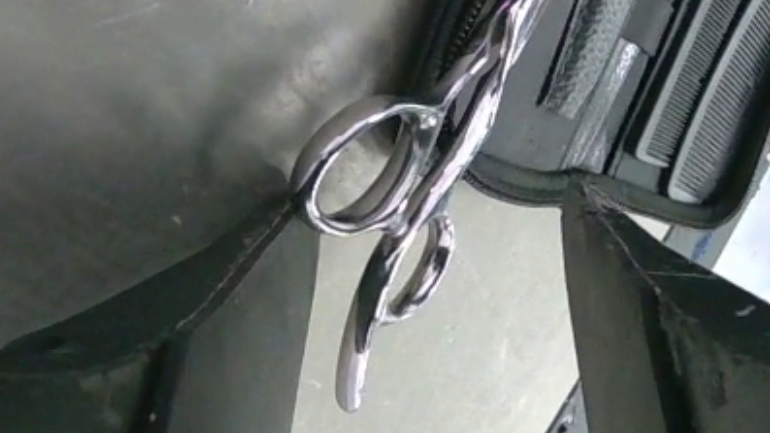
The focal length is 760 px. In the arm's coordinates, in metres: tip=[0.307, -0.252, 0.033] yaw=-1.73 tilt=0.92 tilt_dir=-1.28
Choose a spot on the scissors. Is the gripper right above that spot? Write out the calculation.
Scissors: at (402, 206)
Going straight down, the gripper lands at: (408, 189)
Gap right in the picture ≈ -0.001 m
Gap up in the picture ≈ -0.003 m
Picture right, in the arm's axes = (cos(yaw), sin(yaw)) = (cos(-1.73), sin(-1.73)) = (-0.159, -0.987)
Picture up, in the arm's axes = (-sin(yaw), cos(yaw)) = (0.987, -0.159)
Move = gap right × picture right + gap up × picture up = -0.001 × (-0.159, -0.987) + (-0.003) × (0.987, -0.159) = (-0.003, 0.001) m
Target = tip + move = (0.307, -0.252) + (-0.003, 0.001) = (0.304, -0.251) m
Distance to move = √((-0.003)² + 0.001²) = 0.003 m
Lined up (within 0.02 m)? 0.003 < 0.02, so yes
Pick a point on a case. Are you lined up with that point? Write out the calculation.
Case: at (650, 84)
Going straight down, the gripper lands at: (408, 189)
Gap right in the picture ≈ 0.121 m
Gap up in the picture ≈ -0.026 m (measured parallel to the ground, though from here the point appears above the landing spot)
Picture right, in the arm's axes = (cos(yaw), sin(yaw)) = (cos(-1.73), sin(-1.73)) = (-0.159, -0.987)
Picture up, in the arm's axes = (-sin(yaw), cos(yaw)) = (0.987, -0.159)
Move = gap right × picture right + gap up × picture up = 0.121 × (-0.159, -0.987) + (-0.026) × (0.987, -0.159) = (-0.045, -0.115) m
Target = tip + move = (0.307, -0.252) + (-0.045, -0.115) = (0.262, -0.367) m
Distance to move = √((-0.045)² + (-0.115)²) = 0.123 m
Lined up (within 0.02 m)? 0.123 ≥ 0.02, so no
